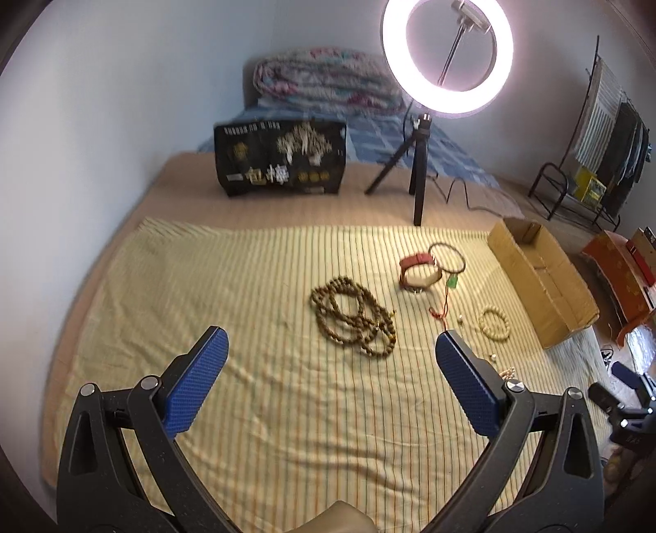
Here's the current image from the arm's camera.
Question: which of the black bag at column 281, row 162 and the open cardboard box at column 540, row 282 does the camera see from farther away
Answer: The black bag

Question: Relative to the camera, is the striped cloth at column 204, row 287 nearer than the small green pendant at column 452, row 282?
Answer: Yes

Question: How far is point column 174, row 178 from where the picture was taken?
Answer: 461 mm

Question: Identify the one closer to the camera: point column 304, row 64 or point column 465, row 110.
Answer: Point column 465, row 110

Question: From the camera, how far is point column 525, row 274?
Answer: 325 mm

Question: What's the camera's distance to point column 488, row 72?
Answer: 278 mm

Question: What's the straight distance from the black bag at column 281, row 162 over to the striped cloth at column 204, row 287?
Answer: 247 mm

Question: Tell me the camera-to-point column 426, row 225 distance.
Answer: 459 mm

